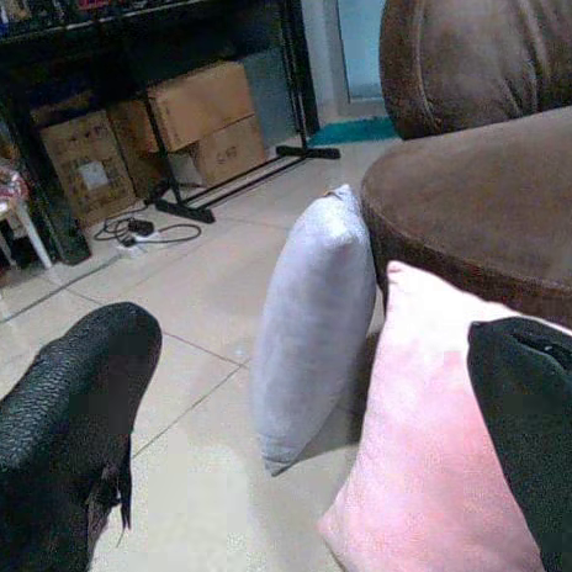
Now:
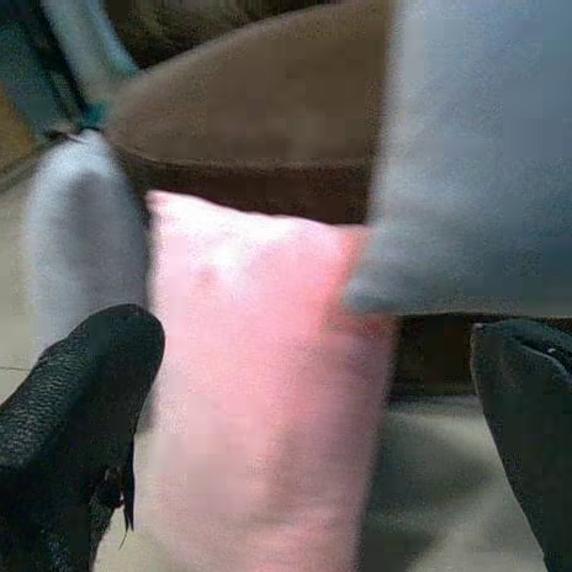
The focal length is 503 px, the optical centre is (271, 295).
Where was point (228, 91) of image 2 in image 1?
[495, 197]
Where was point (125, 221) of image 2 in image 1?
[366, 278]
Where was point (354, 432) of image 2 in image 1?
hidden
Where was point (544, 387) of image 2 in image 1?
on the gripper
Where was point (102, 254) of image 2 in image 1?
[341, 302]
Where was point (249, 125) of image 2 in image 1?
[510, 235]
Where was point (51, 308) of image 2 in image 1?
[285, 333]
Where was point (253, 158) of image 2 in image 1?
[507, 265]
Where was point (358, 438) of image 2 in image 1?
hidden
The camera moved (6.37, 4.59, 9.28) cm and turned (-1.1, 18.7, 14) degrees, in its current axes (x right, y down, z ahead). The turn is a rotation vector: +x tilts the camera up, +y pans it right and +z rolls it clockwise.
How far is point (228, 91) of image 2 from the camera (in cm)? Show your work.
In image 1: (495, 197)
Lens distortion: small
Corrected for the turn = (495, 197) rotated by (1.1, -18.7, -14) degrees = (291, 166)
Shift in y = 166 − 91 = 75 px
Pixels from centre = 166 − 295 = -129 px
Depth = (focal length × move down − pixels from centre × move ahead) ÷ shift = (503 × 4.59 − (-129) × 9.28) ÷ 75 = (2308.77 − (-1197.12)) ÷ 75 = 3505.89 ÷ 75 = 46.7 cm
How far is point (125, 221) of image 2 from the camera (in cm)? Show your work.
In image 1: (366, 278)
Lens distortion: small
Corrected for the turn = (366, 278) rotated by (1.1, -18.7, -14) degrees = (194, 266)
Shift in x = 194 − 125 = 69 px
Pixels from centre = 194 − 271 = -77 px
Depth = (focal length × move right − pixels from centre × move ahead) ÷ shift = (503 × 6.37 − (-77) × 9.28) ÷ 69 = (3204.11 − (-714.56)) ÷ 69 = 3918.67 ÷ 69 = 56.8 cm
